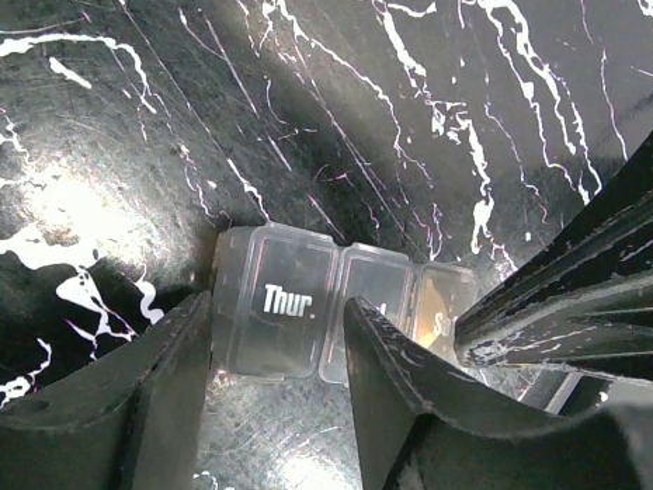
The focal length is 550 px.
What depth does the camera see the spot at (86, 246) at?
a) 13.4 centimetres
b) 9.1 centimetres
a)
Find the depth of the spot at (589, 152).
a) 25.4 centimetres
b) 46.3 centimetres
a)
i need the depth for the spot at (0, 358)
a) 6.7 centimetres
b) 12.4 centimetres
b)
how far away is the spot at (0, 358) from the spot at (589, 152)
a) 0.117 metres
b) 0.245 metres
b)
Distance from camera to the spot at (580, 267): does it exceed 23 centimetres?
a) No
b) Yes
a)
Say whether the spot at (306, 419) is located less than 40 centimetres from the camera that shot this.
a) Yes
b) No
a)
